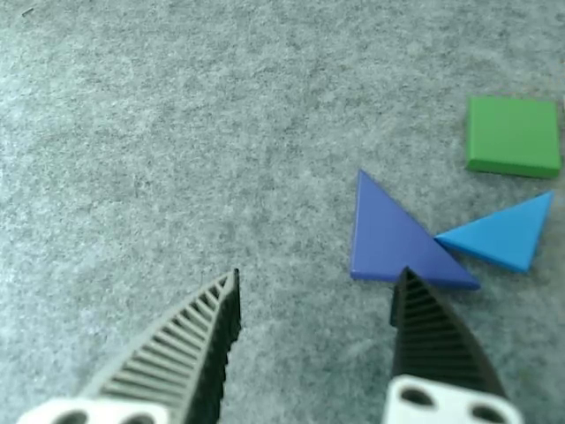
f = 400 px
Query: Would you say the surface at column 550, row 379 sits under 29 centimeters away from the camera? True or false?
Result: true
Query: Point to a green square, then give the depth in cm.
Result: column 515, row 134, 14.8 centimeters
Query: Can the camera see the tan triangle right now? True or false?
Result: false
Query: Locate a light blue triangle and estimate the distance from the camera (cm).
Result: column 504, row 233, 13.5 centimeters
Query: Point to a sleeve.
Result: no sleeve in this image
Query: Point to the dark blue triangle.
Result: column 389, row 239
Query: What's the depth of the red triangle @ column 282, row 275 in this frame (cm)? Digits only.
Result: red triangle not visible
